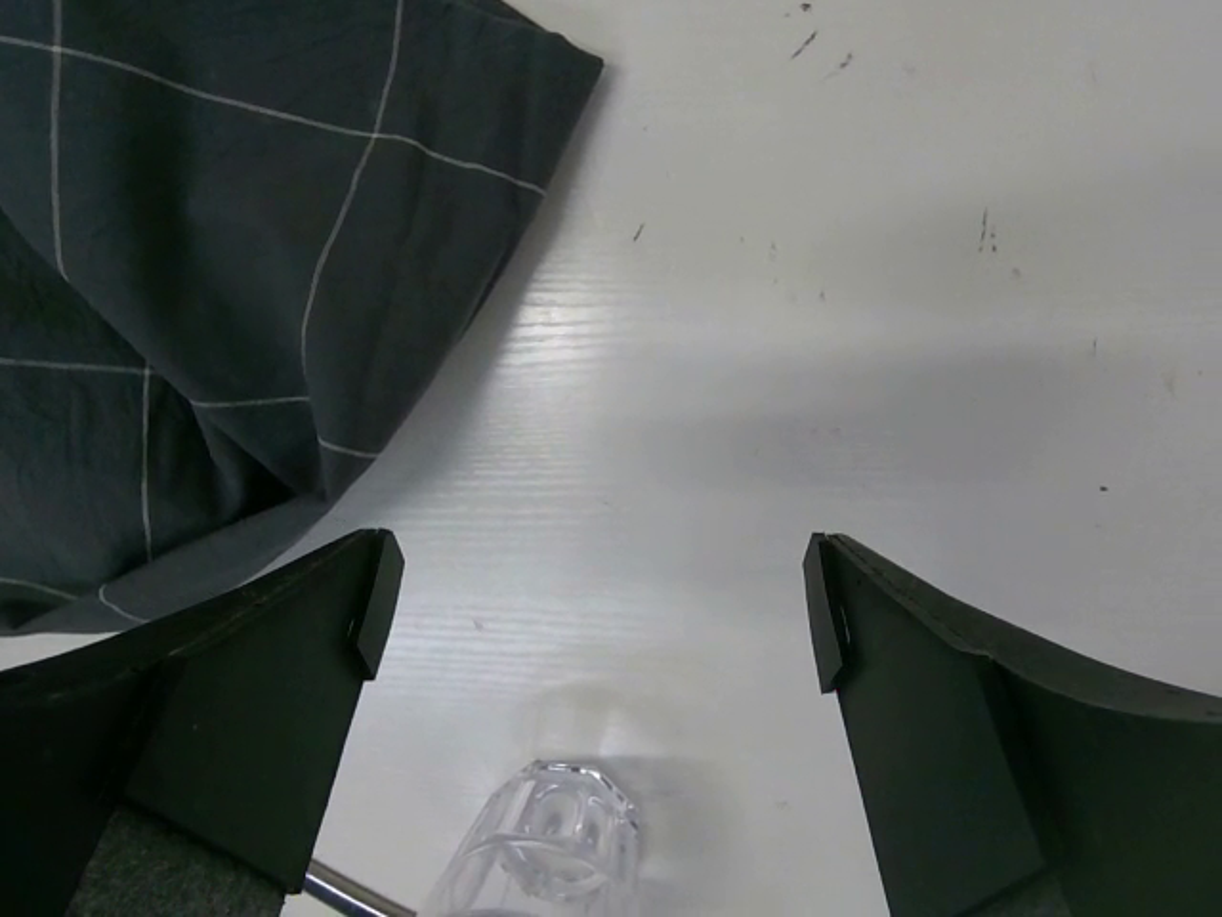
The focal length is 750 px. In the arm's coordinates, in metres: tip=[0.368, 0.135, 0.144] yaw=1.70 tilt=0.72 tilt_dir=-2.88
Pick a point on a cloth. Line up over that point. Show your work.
Cloth: pixel (210, 287)
Going straight down, the gripper lands at: (656, 449)
Offset right in the picture ≈ -0.130 m
Offset up in the picture ≈ 0.056 m
Picture right, in the arm's axes = (cos(yaw), sin(yaw)) = (cos(1.70), sin(1.70)) = (-0.129, 0.992)
Picture up, in the arm's axes = (-sin(yaw), cos(yaw)) = (-0.992, -0.129)
Move = offset right · picture right + offset up · picture up = -0.130 · (-0.129, 0.992) + 0.056 · (-0.992, -0.129) = (-0.039, -0.136) m
Target = tip + move = (0.368, 0.135) + (-0.039, -0.136) = (0.329, -0.001) m
Length of the move = √((-0.039)² + (-0.136)²) = 0.141 m
Lined up already (within 0.02 m)? 0.141 ≥ 0.02, so no
